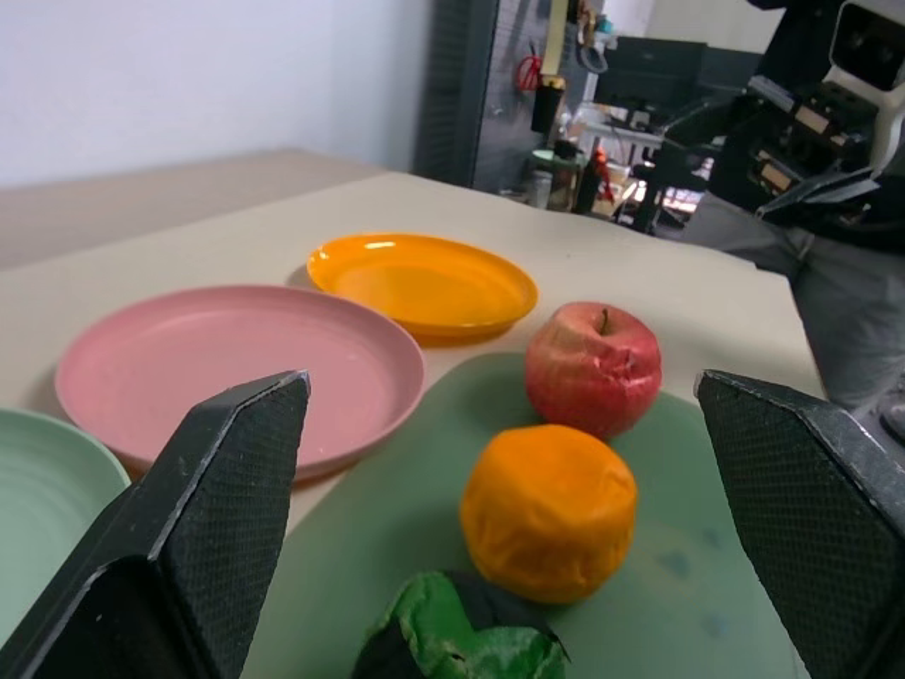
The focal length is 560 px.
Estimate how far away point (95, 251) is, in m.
0.459
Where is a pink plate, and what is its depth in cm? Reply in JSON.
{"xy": [171, 350], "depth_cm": 33.5}
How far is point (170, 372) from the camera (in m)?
0.316
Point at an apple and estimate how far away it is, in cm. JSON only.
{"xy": [591, 361], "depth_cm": 29.1}
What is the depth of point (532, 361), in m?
0.314
